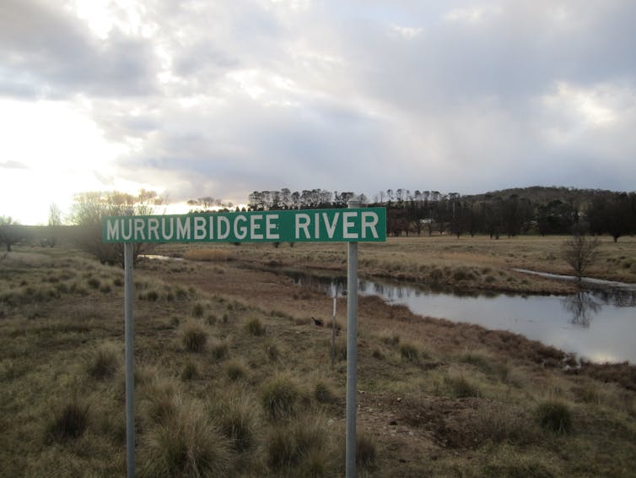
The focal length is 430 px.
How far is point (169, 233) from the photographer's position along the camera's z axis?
3557 mm

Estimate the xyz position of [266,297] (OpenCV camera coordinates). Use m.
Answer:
(-2.74, 3.09, 22.69)

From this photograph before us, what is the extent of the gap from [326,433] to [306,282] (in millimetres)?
29030

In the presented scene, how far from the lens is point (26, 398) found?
221 inches

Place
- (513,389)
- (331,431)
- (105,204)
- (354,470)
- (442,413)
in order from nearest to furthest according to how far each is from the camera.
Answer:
1. (354,470)
2. (331,431)
3. (442,413)
4. (513,389)
5. (105,204)

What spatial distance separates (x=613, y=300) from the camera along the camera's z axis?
25.0 m

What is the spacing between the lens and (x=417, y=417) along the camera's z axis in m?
5.90

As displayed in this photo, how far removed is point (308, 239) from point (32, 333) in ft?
28.3

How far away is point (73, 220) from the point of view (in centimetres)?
3209

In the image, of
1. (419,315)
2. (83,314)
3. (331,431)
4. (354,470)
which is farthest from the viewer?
(419,315)

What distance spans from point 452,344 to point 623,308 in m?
15.2

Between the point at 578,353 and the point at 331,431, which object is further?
the point at 578,353

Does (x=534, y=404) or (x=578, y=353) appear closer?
(x=534, y=404)

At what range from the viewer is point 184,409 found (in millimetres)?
4859

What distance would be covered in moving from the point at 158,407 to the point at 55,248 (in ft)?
184

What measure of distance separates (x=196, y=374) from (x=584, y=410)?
6100mm

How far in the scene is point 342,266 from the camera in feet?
147

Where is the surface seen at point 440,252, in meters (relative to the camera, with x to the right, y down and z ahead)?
(15.67, 1.67, 54.88)

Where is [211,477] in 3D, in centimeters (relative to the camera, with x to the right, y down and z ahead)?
(-97, 218, 392)

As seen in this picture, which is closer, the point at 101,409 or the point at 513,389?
the point at 101,409

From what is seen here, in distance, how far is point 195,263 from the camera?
42.3m

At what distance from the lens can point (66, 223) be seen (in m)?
33.9

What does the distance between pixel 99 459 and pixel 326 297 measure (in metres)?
21.0
